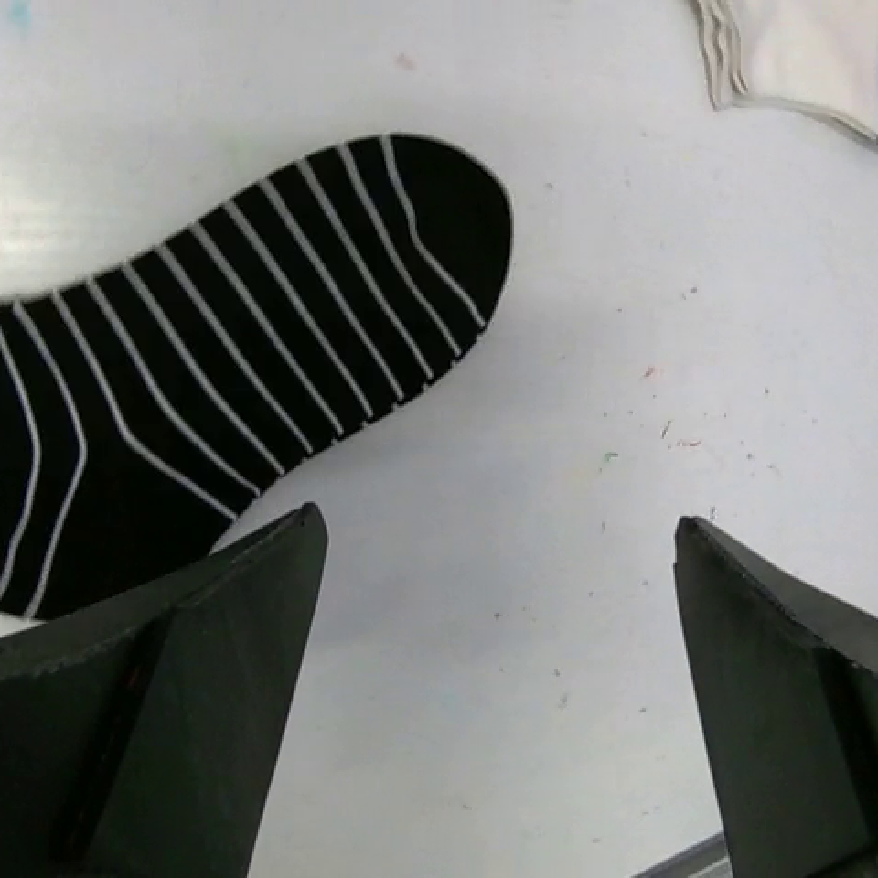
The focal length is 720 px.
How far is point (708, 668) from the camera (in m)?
0.121
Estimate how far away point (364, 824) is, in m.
0.270
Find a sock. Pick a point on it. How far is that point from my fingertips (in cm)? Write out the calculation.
Where the fingertips would meet: pixel (497, 528), depth ≈ 14.9 cm
Sock: pixel (123, 406), depth ≈ 20.3 cm
Ahead = object depth − fingertip depth = 20.3 − 14.9 = 5.4 cm
Right of the fingertips ≈ -10.9 cm
Down from the fingertips ≈ -2.8 cm
Straight-line distance = √(ahead² + right² + down²) = √(5.4² + (-10.9)² + (-2.8)²) = 12.5 cm
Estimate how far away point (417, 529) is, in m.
0.261
